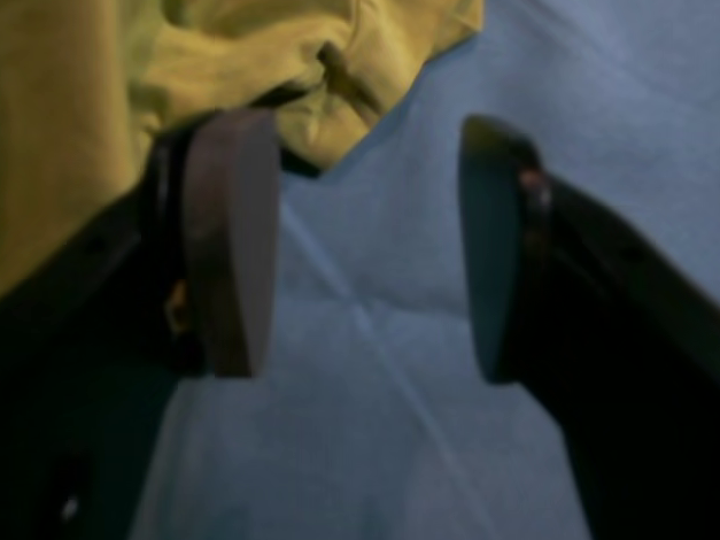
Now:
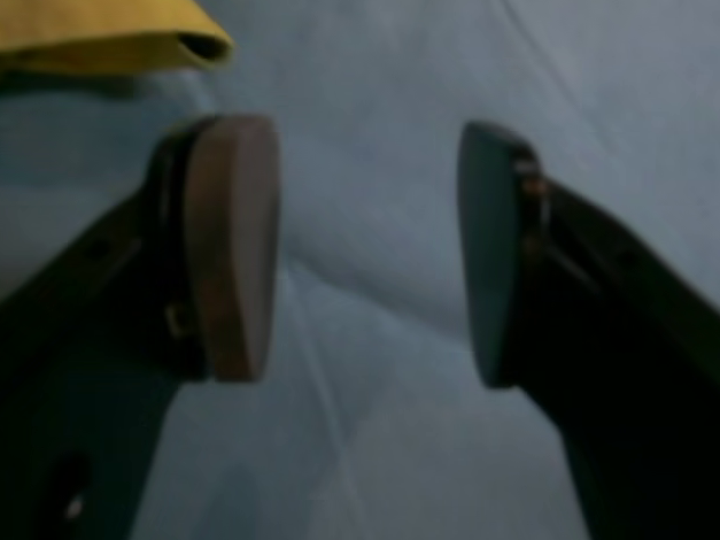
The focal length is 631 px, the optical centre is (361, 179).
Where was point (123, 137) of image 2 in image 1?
hidden
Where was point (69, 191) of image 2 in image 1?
hidden
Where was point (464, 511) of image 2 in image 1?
hidden
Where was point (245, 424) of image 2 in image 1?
[358, 465]
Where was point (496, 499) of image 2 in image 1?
hidden
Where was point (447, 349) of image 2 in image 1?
hidden
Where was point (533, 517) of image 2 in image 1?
hidden
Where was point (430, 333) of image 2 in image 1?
hidden
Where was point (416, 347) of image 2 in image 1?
hidden
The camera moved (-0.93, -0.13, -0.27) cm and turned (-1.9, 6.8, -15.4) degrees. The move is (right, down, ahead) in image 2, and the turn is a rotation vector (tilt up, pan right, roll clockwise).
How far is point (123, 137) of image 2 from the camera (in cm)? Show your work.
Match in image 1: hidden, so can't triangulate
Depth ≈ 20.7 cm
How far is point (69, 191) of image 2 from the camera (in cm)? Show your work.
Match in image 1: hidden, so can't triangulate
Depth ≈ 20.0 cm
